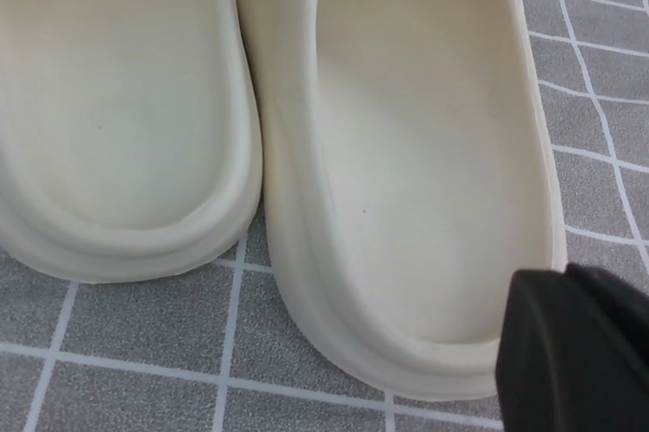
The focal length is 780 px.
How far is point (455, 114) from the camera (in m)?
0.284
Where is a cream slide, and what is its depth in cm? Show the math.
Location: (415, 129)
Endpoints: (264, 144), (542, 109)
Size in pixels = √((542 - 264)² + (144 - 109)²) = 280 px
Real size ≈ 9.4 cm
Depth = focal length × real size / size in pixels = 780 × 9.4 / 280 = 26.2 cm
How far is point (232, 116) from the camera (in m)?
0.243
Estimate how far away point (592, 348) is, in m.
0.094
